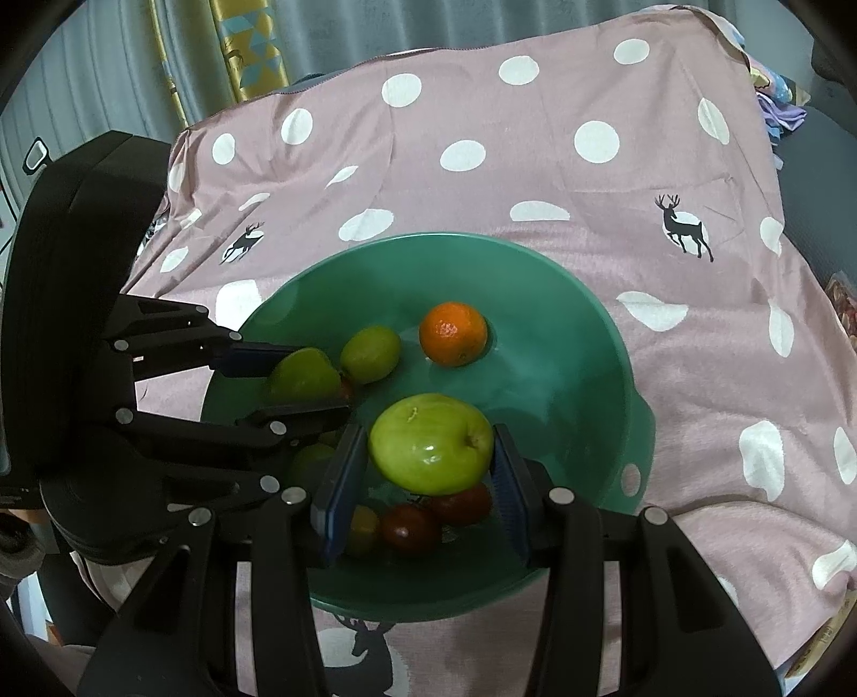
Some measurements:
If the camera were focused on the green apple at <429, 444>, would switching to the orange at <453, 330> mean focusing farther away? yes
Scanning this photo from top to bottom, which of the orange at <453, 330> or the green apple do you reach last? the green apple
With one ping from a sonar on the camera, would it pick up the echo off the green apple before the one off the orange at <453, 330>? yes
